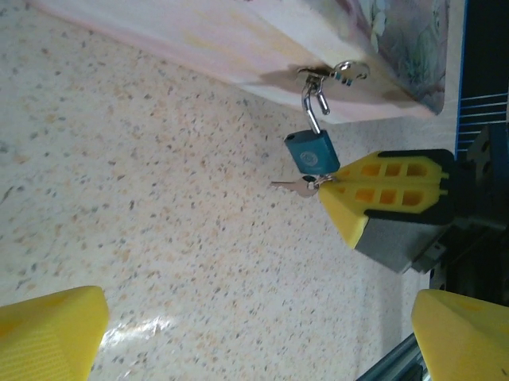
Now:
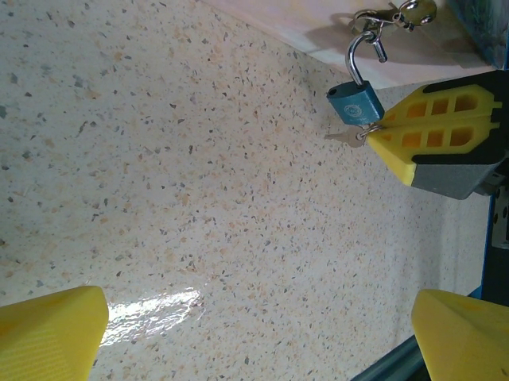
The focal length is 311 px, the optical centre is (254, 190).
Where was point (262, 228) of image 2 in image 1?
[210, 275]
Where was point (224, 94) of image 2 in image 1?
[169, 146]
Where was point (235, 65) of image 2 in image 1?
[180, 117]
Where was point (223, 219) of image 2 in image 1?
[167, 271]
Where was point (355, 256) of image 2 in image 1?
[313, 293]
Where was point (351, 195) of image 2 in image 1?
[307, 233]
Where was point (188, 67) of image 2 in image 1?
[129, 124]
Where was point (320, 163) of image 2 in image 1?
[273, 205]
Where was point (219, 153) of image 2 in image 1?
[163, 206]
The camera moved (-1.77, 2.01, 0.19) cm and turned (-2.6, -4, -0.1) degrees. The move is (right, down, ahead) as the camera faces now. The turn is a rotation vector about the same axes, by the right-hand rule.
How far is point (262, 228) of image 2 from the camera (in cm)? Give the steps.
Match in image 1: (210, 275)
Lens distortion: small
With the camera's turn undone = (210, 275) rotated by (2.6, 4, 0.1) degrees = (232, 259)
Parallax in y = 259 - 228 = 31 px
Pixels from centre = 259 - 190 = 69 px
Depth = (focal length * move down - pixels from centre * move ahead) / parallax = (311 * 2.01 - 69 * 0.19) / 31 = (625.11 - 13.11) / 31 = 612 / 31 = 19.7 cm
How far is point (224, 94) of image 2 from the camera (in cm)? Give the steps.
Match in image 1: (169, 146)
Lens distortion: small
With the camera's turn undone = (169, 146) rotated by (2.6, 4, 0.1) degrees = (191, 132)
Parallax in y = 132 - 94 = 38 px
Pixels from centre = 132 - 190 = -58 px
Depth = (focal length * move down - pixels from centre * move ahead) / parallax = (311 * 2.01 - (-58) * 0.19) / 38 = (625.11 - (-11.02)) / 38 = 636.13 / 38 = 16.7 cm
